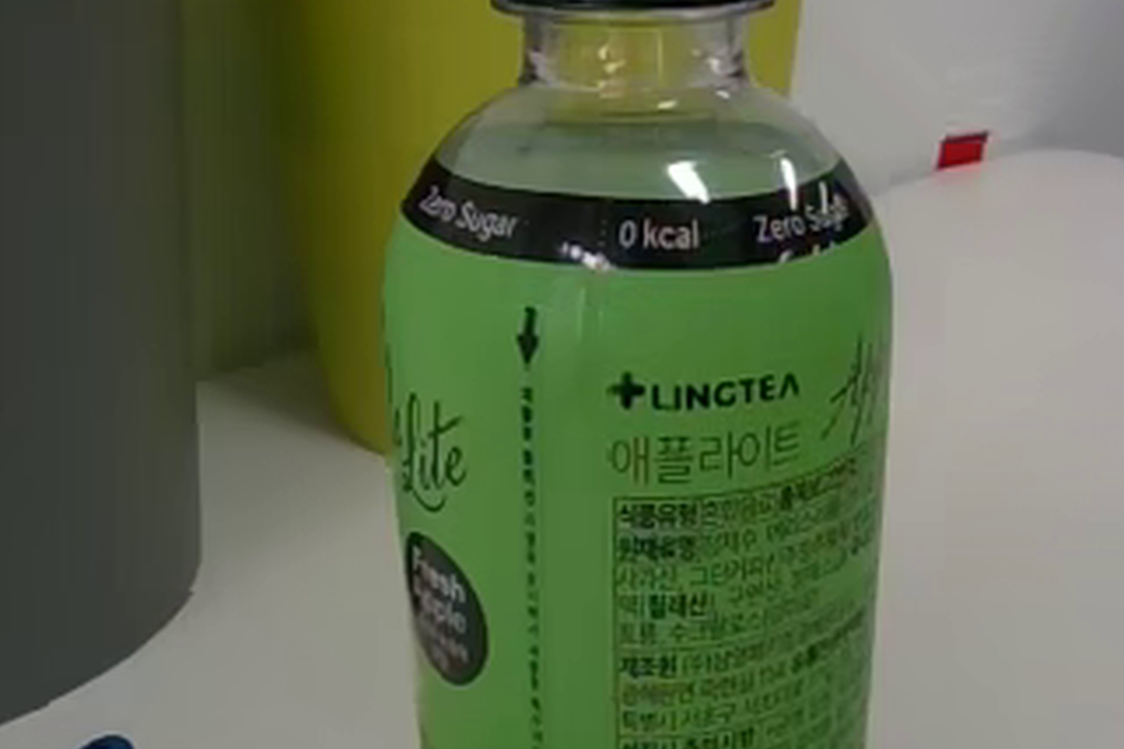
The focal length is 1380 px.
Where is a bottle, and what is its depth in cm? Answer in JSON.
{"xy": [639, 362], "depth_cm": 14.4}
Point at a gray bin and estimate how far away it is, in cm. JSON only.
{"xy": [8, 362], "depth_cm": 30.4}
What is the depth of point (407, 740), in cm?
32.7
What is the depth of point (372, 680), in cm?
35.0
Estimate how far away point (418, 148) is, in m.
0.41
